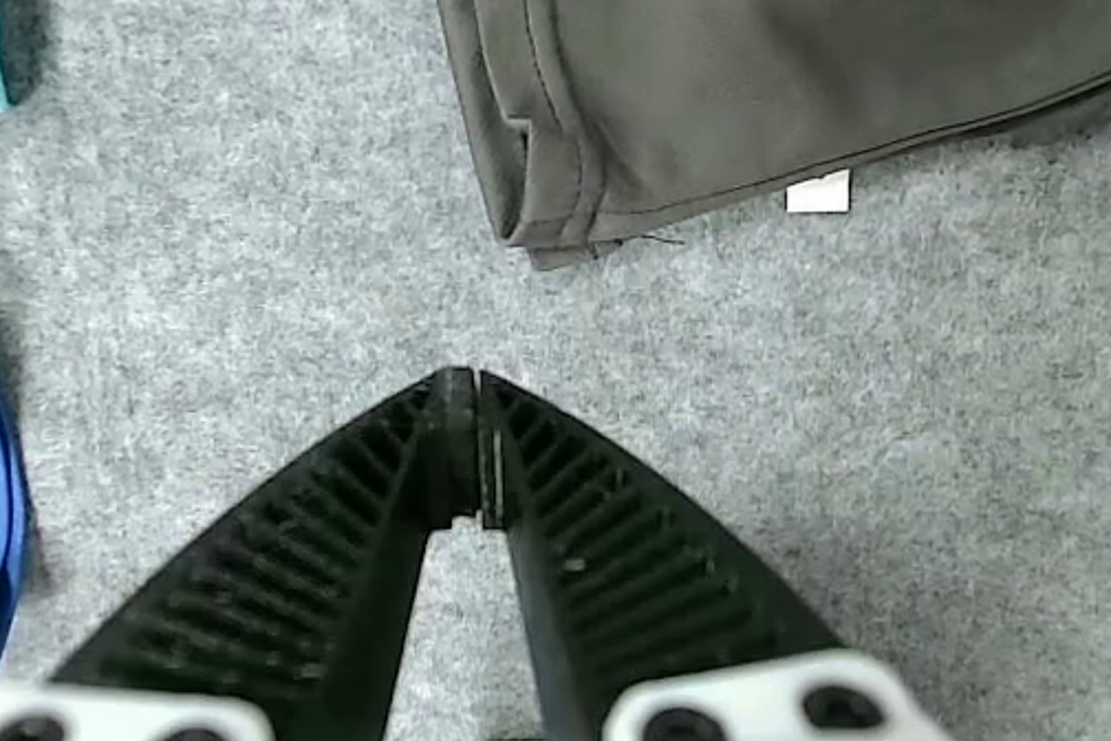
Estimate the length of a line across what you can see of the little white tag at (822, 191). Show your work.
Real size ≈ 1.4 cm
Endpoints: (785, 191), (849, 191)
Size in pixels = 849 − 785 = 64 px
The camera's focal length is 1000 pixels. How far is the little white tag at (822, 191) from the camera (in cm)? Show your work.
Depth = focal length × real size ÷ size in pixels = 1000 × 1.4 ÷ 64 = 21.9 cm
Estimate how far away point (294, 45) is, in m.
0.22
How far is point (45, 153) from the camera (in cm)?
22.7
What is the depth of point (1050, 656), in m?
0.24
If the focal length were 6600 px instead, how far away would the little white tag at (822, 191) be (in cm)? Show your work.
Depth = focal length × real size ÷ size in pixels = 6600 × 1.4 ÷ 64 = 144.4 cm
